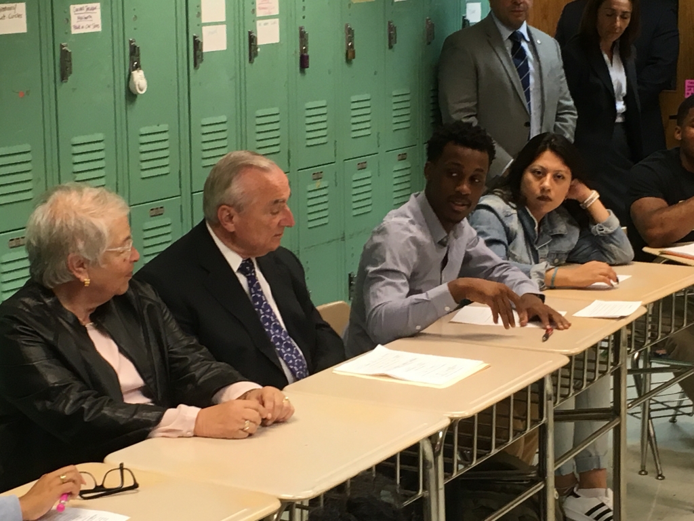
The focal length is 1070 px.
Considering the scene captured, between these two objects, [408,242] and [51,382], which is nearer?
[51,382]

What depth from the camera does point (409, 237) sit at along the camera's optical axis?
319cm

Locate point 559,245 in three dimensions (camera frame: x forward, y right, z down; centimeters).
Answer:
(390, 78, -6)

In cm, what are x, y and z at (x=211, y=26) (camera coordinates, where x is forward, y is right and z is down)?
(431, -55, -94)

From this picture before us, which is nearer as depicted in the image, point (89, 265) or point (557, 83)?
point (89, 265)

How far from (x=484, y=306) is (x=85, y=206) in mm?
1408

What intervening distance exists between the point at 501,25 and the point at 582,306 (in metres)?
2.43

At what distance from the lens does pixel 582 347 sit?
287cm

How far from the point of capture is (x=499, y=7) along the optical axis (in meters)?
5.36

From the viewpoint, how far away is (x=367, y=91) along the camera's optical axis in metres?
5.29

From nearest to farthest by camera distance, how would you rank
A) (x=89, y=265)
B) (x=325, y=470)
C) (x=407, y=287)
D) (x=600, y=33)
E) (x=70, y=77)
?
1. (x=325, y=470)
2. (x=89, y=265)
3. (x=407, y=287)
4. (x=70, y=77)
5. (x=600, y=33)

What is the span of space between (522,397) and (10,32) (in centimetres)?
202

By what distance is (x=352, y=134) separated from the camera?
5246mm

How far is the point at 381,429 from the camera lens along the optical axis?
2.22m

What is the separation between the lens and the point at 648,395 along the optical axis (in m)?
3.64

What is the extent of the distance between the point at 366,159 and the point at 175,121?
139 centimetres

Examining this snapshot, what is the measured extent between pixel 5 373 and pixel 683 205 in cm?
280

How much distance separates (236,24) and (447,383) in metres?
2.40

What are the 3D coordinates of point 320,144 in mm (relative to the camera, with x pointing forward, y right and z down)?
(5035, -126, -546)

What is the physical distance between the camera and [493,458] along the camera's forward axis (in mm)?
3113

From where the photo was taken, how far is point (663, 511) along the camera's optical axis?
3.77m

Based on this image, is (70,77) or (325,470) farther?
(70,77)

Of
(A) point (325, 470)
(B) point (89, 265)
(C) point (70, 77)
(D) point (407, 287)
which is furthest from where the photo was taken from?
(C) point (70, 77)
